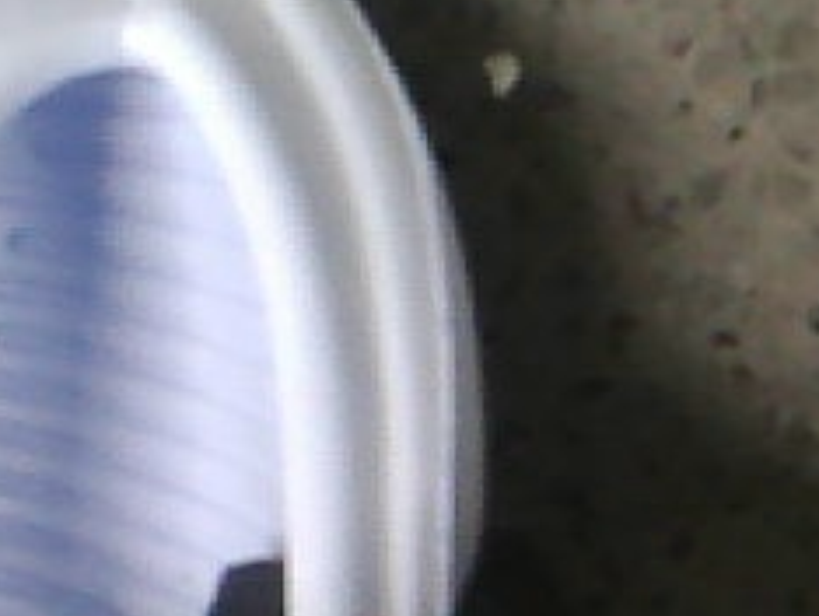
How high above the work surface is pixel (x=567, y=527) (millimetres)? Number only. 0
